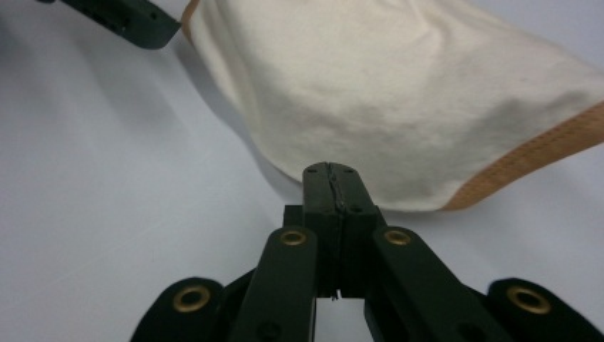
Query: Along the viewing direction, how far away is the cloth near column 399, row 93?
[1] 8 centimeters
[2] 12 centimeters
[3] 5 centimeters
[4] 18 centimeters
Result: [2] 12 centimeters
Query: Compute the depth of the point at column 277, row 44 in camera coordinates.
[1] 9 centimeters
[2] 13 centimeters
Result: [2] 13 centimeters
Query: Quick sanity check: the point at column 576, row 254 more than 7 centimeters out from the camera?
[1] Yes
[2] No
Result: [1] Yes
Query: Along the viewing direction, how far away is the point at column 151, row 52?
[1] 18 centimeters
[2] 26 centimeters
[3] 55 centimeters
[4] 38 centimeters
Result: [1] 18 centimeters
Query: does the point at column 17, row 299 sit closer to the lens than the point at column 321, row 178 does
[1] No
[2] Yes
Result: [1] No
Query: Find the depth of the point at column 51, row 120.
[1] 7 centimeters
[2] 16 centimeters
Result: [2] 16 centimeters
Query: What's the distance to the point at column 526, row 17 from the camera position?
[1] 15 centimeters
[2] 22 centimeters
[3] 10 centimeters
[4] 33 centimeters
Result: [2] 22 centimeters
